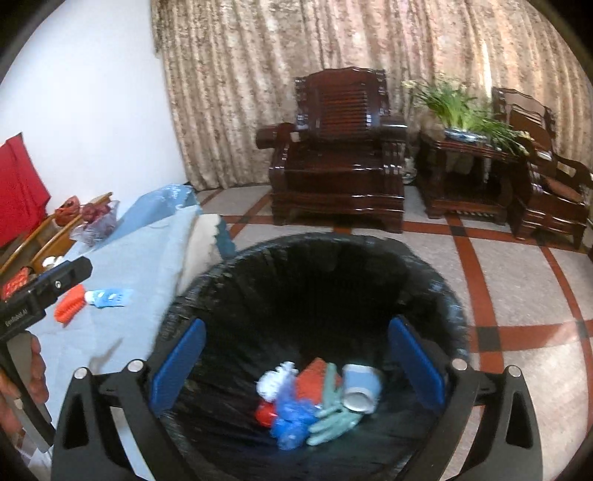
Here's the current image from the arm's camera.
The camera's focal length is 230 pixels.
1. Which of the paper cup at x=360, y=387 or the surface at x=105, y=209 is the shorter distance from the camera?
The paper cup at x=360, y=387.
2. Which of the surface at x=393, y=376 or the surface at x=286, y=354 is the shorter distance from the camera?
The surface at x=393, y=376.
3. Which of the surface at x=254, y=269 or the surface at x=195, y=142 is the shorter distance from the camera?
The surface at x=254, y=269.
